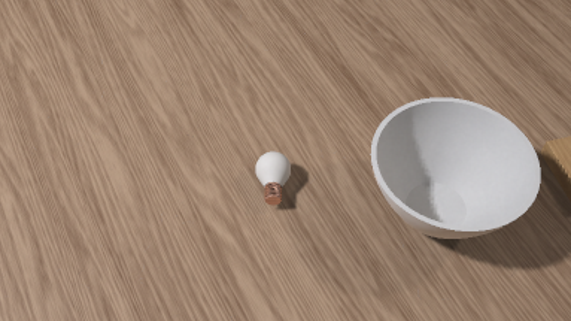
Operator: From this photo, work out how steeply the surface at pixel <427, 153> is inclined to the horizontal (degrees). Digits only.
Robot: 59
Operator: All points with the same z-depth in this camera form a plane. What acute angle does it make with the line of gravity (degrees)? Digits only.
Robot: 53
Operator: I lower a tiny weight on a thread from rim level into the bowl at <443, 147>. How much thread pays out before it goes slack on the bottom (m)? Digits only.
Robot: 0.08
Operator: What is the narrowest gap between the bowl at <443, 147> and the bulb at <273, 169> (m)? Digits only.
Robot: 0.09
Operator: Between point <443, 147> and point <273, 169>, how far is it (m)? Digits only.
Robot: 0.17
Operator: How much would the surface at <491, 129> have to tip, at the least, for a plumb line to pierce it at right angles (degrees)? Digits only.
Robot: 70
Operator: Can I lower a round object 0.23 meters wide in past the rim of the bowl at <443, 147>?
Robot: Nope
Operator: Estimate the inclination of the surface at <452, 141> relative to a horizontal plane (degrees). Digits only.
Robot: 61
